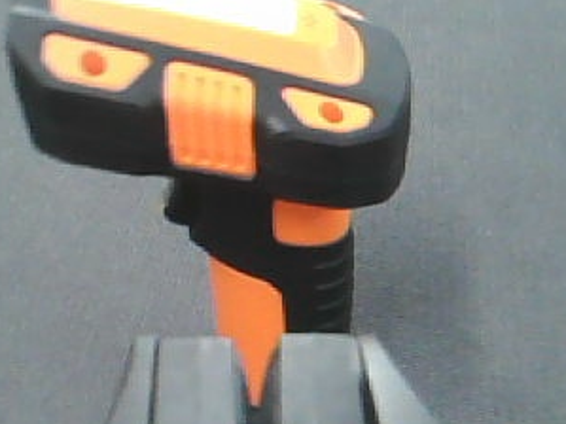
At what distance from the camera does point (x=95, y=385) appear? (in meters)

0.369 meters.

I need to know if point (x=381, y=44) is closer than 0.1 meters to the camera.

No.

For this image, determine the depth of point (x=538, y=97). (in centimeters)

49.4 centimeters.

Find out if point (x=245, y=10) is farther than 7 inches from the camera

Yes.

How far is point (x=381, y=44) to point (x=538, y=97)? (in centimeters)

26.8 centimeters.

